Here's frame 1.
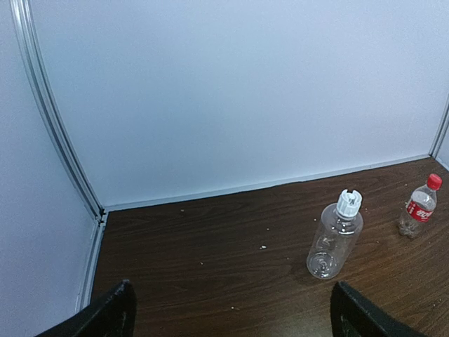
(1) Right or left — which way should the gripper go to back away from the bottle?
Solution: Left
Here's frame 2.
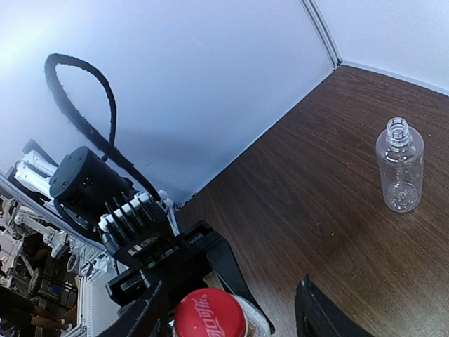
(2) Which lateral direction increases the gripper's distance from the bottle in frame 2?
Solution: Left
